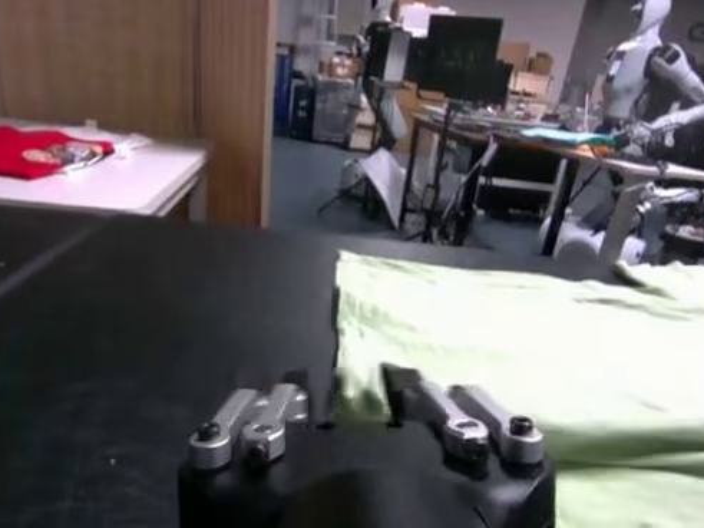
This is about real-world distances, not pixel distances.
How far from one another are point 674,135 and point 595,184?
80.3 centimetres

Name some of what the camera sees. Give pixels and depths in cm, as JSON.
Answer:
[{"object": "shirt", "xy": [562, 359], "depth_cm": 36.3}]

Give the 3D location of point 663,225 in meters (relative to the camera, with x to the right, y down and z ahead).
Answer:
(1.940, -0.237, 3.006)

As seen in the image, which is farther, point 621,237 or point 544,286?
point 621,237

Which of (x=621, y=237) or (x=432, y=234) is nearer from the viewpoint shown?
(x=621, y=237)

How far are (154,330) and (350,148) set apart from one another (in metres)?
5.804

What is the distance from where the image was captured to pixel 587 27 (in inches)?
282.57

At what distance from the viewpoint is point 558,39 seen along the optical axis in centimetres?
707.1

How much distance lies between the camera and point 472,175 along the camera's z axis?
2.160 m

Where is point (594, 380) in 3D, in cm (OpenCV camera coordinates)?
(16.9, 8.2, 33.5)

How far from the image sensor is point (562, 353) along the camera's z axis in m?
0.371

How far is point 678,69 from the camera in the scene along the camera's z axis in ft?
7.659

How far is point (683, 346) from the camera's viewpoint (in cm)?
39.6

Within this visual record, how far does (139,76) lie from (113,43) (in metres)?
0.092

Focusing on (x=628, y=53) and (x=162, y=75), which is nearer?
(x=162, y=75)

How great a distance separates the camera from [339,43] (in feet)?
22.364

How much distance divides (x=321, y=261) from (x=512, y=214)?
372.7cm

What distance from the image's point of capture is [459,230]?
2.322 meters
